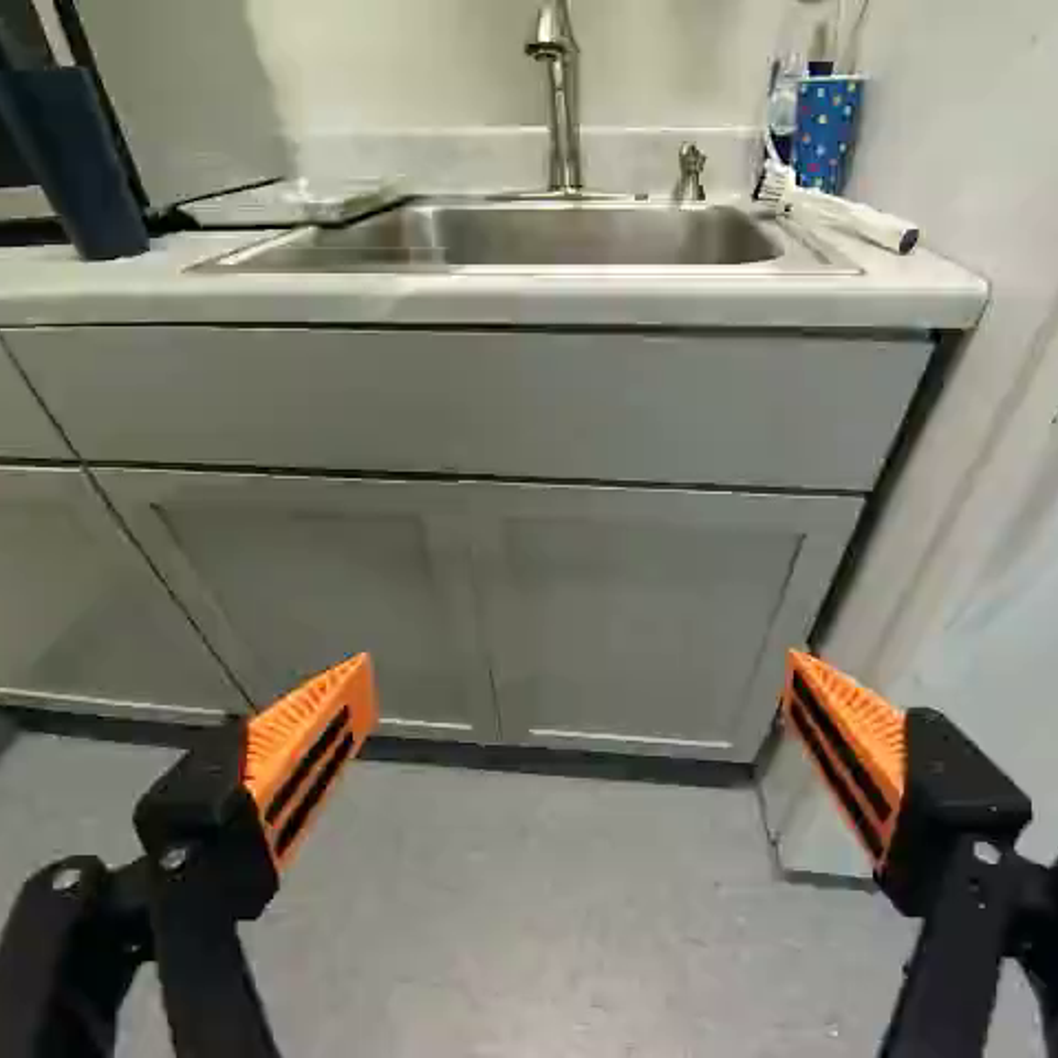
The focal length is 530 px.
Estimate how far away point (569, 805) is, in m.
0.917
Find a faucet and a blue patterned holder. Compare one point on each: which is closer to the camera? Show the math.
Faucet: pixel (552, 45), depth ≈ 57.4 cm
Blue patterned holder: pixel (827, 115), depth ≈ 69.9 cm
Comparison: 57.4 < 69.9
Answer: faucet
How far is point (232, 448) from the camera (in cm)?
57.3
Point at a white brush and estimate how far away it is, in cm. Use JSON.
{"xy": [867, 221], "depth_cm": 54.0}
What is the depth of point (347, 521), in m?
0.611
